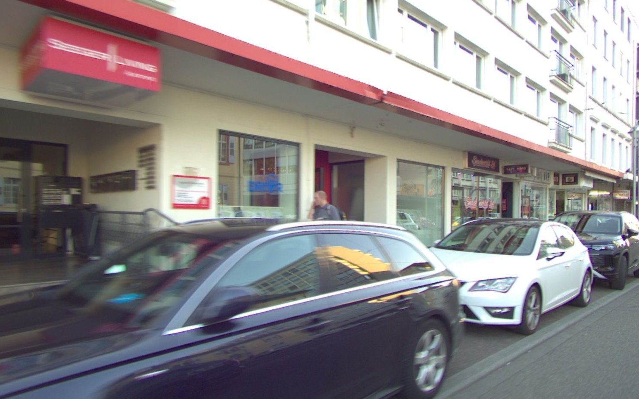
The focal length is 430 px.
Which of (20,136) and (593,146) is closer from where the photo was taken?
(20,136)

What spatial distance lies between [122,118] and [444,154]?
9311mm

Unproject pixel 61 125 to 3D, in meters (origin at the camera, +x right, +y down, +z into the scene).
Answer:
(-5.34, -1.48, 8.48)

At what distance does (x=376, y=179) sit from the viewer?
432 inches

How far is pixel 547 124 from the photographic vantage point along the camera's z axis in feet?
63.5

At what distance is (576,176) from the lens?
19950mm

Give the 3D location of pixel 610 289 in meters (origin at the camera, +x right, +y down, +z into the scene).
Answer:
(5.78, 1.75, 9.04)

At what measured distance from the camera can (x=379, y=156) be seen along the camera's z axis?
10931 mm

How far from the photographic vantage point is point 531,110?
18593mm

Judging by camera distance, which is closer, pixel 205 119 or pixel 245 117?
pixel 205 119

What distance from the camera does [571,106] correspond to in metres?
22.0

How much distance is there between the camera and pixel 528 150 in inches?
568

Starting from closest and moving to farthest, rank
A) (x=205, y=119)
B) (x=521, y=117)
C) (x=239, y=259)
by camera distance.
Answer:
(x=239, y=259)
(x=205, y=119)
(x=521, y=117)

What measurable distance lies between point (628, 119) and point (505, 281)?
33013 millimetres

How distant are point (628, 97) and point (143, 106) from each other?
35.5m

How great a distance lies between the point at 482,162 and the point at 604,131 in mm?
16962

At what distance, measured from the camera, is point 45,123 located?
27.1ft

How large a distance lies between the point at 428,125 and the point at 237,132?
4953mm

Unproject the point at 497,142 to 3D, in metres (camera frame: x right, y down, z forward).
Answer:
(5.05, -1.56, 12.81)

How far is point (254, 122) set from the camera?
302 inches

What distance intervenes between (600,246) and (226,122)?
792 cm

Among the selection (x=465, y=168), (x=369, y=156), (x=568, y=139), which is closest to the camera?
(x=369, y=156)

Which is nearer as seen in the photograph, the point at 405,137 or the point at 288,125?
the point at 288,125
